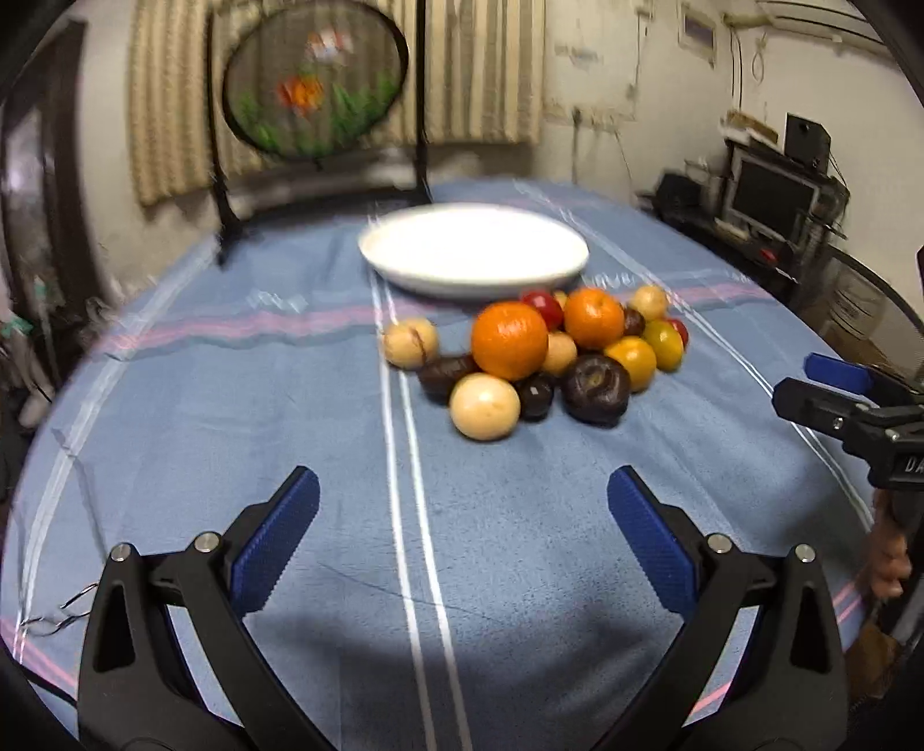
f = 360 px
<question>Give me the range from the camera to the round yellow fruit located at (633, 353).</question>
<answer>about 225 millimeters</answer>
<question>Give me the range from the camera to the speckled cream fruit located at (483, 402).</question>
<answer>about 195 millimeters</answer>
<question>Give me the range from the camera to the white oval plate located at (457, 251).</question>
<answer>about 420 millimeters</answer>
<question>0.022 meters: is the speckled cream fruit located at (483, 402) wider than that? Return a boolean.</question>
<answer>true</answer>
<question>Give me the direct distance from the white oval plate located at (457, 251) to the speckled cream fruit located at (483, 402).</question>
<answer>about 277 millimeters</answer>
